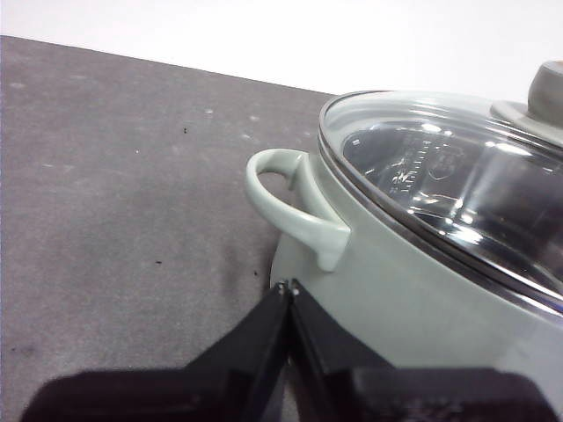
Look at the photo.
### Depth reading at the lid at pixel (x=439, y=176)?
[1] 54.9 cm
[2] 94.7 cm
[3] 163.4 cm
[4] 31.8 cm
4

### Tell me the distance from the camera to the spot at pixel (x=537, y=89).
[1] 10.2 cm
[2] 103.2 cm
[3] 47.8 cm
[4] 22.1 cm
4

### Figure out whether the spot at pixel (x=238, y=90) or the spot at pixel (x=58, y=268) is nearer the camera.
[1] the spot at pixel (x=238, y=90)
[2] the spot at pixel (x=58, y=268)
2

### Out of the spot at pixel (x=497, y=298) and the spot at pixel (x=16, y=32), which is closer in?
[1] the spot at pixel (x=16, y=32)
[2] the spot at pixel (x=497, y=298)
2

